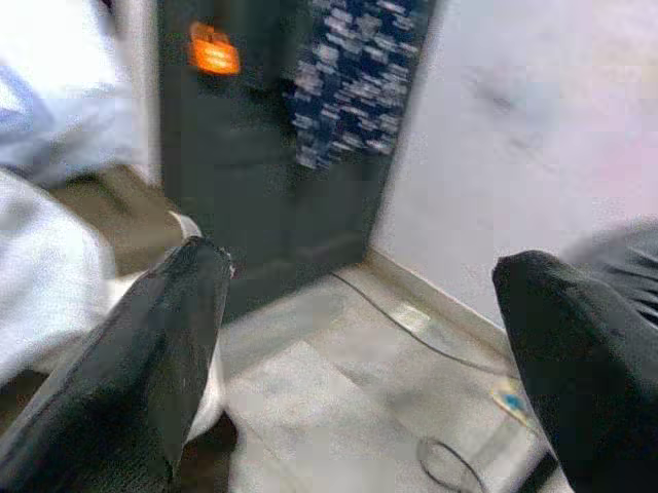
Distance of the dark door at (258,154) from the lens? Use a full sentence.
=> The z-distance from the camera to the dark door at (258,154) is 931 mm.
What is the depth value of the spot at (593,74)? Use a full sentence.
=> By my estimate, the spot at (593,74) is 938 mm from the camera.
Estimate the camera's range to the spot at (418,465). Tell me briefly.
=> The camera depth at the spot at (418,465) is 913 mm.
Report the depth value at the spot at (189,149). Use a full sentence.
=> Seen from the camera, the spot at (189,149) lies at a depth of 817 mm.
Distance of the spot at (344,380) from the lens? Tell me briefly.
=> The spot at (344,380) sits 1069 mm from the camera.
